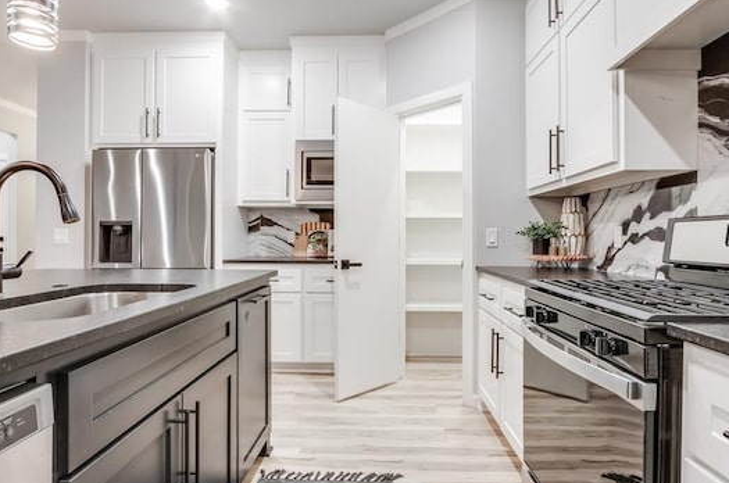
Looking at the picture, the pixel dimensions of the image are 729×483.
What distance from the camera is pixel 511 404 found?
7.69 feet

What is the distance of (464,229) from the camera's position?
3.21 metres

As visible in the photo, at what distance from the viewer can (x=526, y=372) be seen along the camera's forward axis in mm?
1840

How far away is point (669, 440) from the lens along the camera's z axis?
3.37 feet

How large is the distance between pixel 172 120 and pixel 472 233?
8.07 feet

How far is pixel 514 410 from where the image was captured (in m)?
2.30

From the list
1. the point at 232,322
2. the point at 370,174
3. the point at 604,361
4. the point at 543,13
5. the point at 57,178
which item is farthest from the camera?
the point at 370,174

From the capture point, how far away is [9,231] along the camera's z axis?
6138mm

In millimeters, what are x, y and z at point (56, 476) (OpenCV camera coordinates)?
(-531, 405, 875)

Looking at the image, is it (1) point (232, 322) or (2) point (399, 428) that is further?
(2) point (399, 428)

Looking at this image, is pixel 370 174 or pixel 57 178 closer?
pixel 57 178

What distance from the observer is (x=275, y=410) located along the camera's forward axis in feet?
10.3

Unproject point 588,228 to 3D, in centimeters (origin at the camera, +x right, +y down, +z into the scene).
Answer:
(127, -8, 279)

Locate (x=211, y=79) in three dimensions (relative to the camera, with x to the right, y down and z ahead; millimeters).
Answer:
(-1177, -1250, 3834)

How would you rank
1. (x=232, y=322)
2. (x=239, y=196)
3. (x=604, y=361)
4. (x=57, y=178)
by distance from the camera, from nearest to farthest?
(x=604, y=361) < (x=57, y=178) < (x=232, y=322) < (x=239, y=196)

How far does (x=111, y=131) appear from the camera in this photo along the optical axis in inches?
153

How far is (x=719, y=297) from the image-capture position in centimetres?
131

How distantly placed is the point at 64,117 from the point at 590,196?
3815mm

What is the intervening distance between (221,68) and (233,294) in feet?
8.41

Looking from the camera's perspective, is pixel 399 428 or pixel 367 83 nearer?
pixel 399 428

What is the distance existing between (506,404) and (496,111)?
1753 mm

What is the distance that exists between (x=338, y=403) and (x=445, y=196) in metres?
2.01

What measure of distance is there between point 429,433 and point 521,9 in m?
2.62
